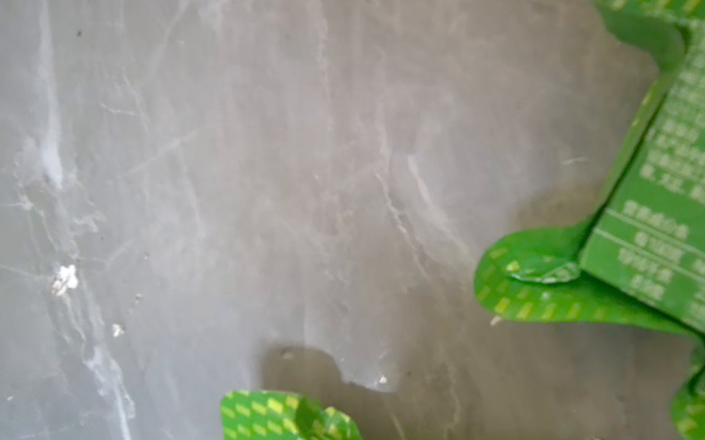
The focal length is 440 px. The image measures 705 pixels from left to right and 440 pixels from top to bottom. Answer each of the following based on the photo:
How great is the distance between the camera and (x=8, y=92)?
13.8 centimetres

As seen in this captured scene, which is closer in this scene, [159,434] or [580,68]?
[580,68]

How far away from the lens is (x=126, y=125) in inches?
4.91

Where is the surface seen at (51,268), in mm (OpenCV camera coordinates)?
(-78, 13, 133)

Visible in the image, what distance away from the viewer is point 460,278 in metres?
0.092

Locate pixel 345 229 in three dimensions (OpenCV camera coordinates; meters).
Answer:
(-0.001, 0.003, 0.102)

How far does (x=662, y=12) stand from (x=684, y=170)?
0.91 inches

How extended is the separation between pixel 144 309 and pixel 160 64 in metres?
0.057

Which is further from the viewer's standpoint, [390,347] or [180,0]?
[180,0]

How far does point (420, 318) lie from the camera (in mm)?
96

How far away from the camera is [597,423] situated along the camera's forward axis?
8.1 cm

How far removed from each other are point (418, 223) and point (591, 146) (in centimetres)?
3.8

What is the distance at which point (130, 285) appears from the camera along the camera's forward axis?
0.124m

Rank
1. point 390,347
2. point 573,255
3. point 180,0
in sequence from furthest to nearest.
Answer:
1. point 180,0
2. point 390,347
3. point 573,255

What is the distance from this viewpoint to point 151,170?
12.2 centimetres

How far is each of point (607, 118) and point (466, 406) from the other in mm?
63

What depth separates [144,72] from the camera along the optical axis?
4.83 inches

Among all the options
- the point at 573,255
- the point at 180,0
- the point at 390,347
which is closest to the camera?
the point at 573,255

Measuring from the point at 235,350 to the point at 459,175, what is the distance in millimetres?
67

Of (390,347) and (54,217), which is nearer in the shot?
(390,347)

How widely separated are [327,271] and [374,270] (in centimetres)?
1.1

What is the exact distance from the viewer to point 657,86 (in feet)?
0.224

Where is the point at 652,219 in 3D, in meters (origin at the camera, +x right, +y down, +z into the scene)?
(0.048, 0.000, 0.065)
